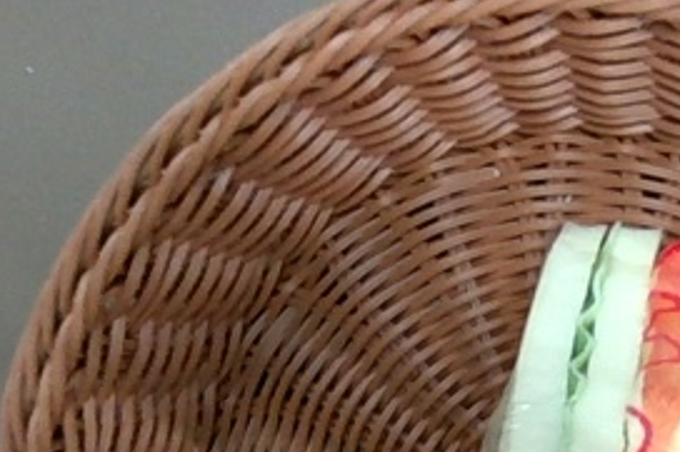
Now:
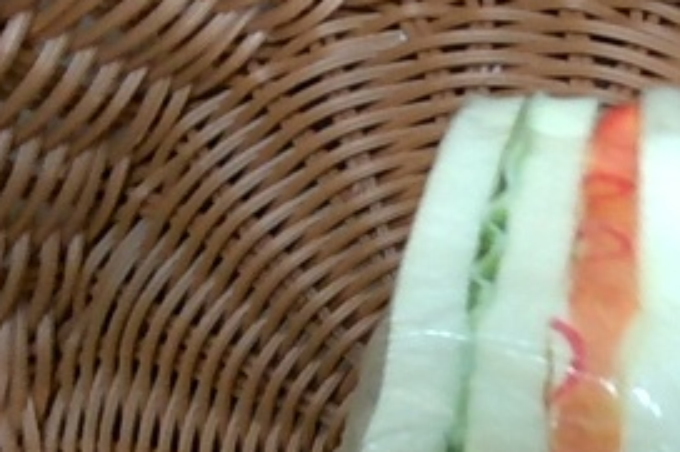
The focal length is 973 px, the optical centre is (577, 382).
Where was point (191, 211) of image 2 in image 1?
[330, 302]
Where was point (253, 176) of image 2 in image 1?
[379, 276]
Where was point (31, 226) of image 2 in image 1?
[210, 314]
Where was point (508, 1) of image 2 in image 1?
[578, 146]
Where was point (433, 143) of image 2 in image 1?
[522, 255]
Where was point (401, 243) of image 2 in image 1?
[497, 331]
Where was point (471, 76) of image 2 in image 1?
[549, 204]
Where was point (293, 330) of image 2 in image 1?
[405, 394]
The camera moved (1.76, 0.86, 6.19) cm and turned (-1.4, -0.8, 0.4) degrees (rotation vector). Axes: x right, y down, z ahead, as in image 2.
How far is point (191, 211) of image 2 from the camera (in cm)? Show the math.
In image 1: (330, 302)
Lens distortion: small
Corrected for the turn = (330, 302) rotated by (1.4, 0.8, -0.4) degrees = (343, 280)
Parallax in x = 343 − 191 = 152 px
Pixels from centre = 343 − 577 = -234 px
Depth = (focal length × move right − pixels from centre × move ahead) ÷ parallax = (973 × 1.76 − (-234) × 6.19) ÷ 152 = (1712.48 − (-1448.46)) ÷ 152 = 3160.94 ÷ 152 = 20.8 cm
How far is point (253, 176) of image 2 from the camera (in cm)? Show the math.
In image 1: (379, 276)
Lens distortion: small
Corrected for the turn = (379, 276) rotated by (1.4, 0.8, -0.4) degrees = (392, 254)
Parallax in x = 392 − 253 = 139 px
Pixels from centre = 392 − 577 = -185 px
Depth = (focal length × move right − pixels from centre × move ahead) ÷ parallax = (973 × 1.76 − (-185) × 6.19) ÷ 139 = (1712.48 − (-1145.15)) ÷ 139 = 2857.63 ÷ 139 = 20.6 cm
